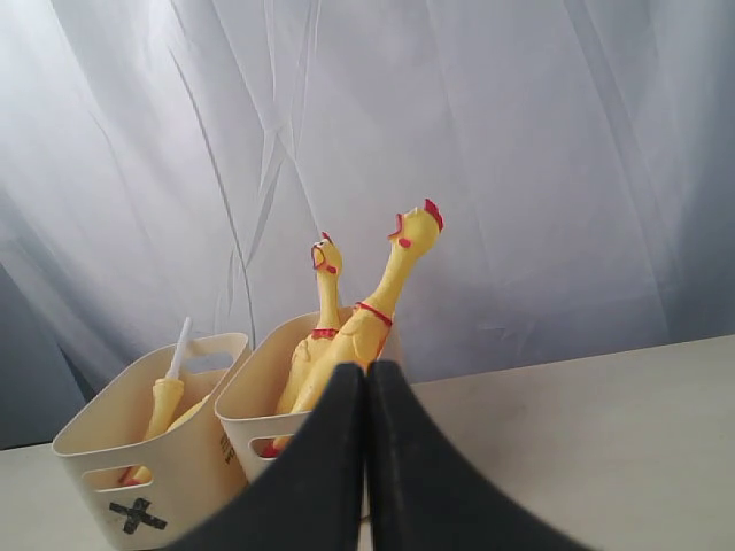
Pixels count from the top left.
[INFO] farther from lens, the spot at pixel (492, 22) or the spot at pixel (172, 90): The spot at pixel (172, 90)
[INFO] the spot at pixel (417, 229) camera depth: 68.1 cm
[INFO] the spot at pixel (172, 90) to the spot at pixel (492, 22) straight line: 48.8 cm
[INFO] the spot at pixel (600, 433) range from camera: 62.8 cm
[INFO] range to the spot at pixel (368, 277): 91.8 cm
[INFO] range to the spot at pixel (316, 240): 92.1 cm
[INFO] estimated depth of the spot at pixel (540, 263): 85.4 cm
